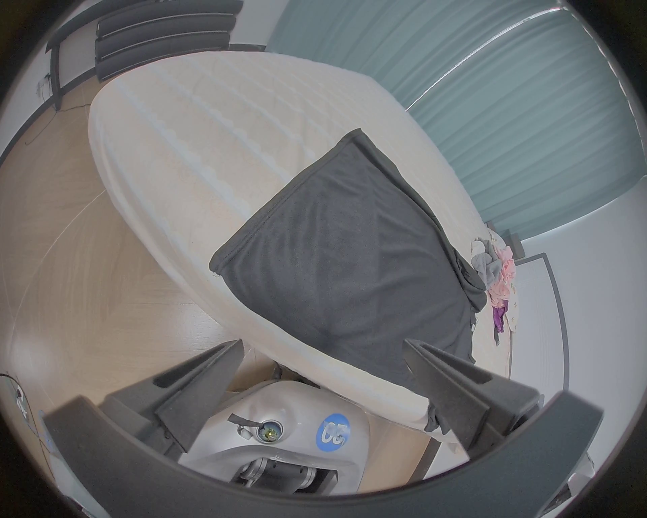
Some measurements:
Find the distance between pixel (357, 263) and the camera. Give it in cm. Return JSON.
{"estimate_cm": 22.3}
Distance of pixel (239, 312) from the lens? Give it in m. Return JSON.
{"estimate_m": 0.171}
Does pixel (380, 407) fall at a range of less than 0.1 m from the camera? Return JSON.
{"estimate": false}
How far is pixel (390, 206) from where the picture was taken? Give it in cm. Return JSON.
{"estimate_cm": 30.6}
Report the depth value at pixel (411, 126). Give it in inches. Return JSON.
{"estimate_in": 29.6}
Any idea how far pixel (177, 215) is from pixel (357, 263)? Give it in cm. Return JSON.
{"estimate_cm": 21.4}
